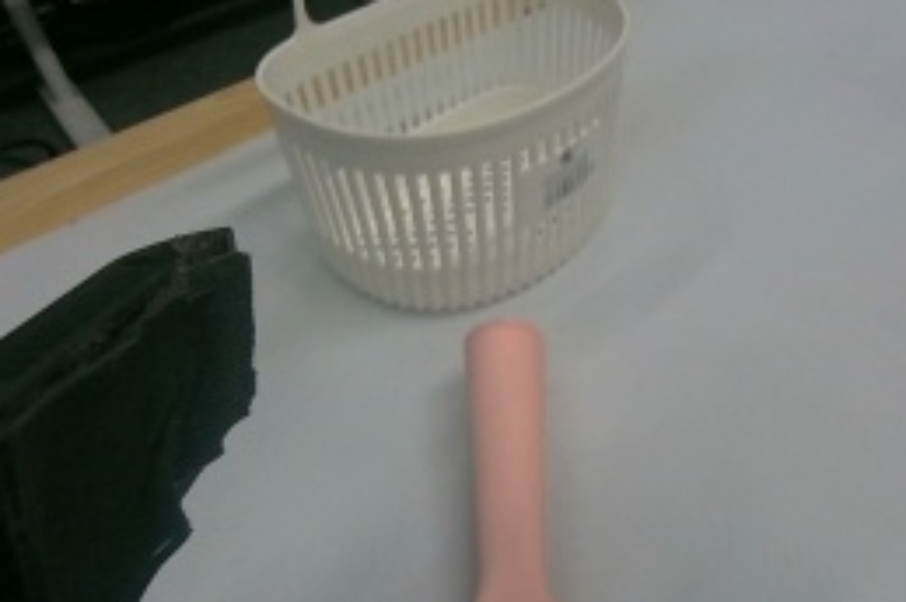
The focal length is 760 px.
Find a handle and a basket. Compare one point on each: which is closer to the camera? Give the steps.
Handle: at (505, 344), depth ≈ 27.8 cm
Basket: at (439, 96), depth ≈ 38.7 cm
Depths: 27.8 < 38.7
Closer to the camera: handle
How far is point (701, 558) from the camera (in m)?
0.26
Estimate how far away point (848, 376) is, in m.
0.31
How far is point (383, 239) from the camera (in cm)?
30.5
